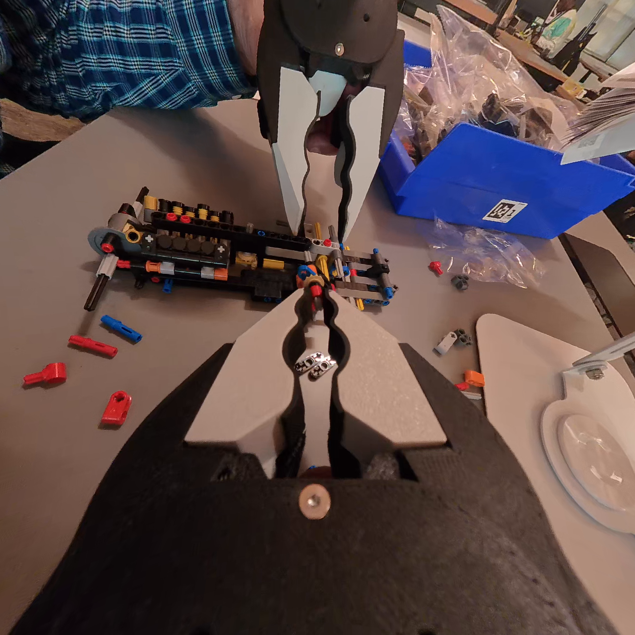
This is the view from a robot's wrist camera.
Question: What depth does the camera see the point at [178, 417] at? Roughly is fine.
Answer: 68 mm

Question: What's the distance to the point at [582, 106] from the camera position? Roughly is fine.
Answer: 1919 mm

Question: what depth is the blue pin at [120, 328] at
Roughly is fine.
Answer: 154 mm

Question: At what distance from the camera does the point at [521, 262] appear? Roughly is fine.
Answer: 307 mm

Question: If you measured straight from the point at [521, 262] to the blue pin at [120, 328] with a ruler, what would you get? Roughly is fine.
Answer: 387 mm

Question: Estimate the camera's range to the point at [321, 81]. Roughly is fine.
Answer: 181 mm

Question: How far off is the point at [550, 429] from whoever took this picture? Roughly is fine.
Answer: 200 mm

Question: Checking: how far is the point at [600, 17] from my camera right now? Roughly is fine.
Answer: 4273 mm

